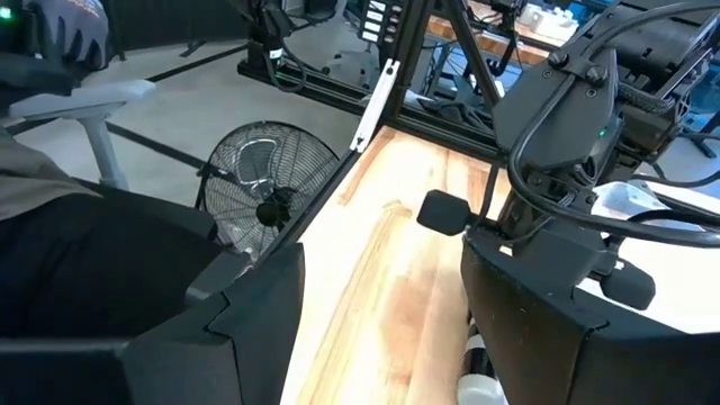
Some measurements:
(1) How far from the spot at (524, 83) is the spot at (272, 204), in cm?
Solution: 99.2 cm
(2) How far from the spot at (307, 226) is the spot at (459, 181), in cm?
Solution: 24.7 cm
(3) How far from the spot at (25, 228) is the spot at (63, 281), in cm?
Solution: 9.0 cm
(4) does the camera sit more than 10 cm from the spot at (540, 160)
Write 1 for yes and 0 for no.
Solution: 1
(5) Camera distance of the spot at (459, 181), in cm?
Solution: I'd say 52.5 cm.
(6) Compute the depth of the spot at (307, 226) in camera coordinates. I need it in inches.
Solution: Depth: 15.3 in.
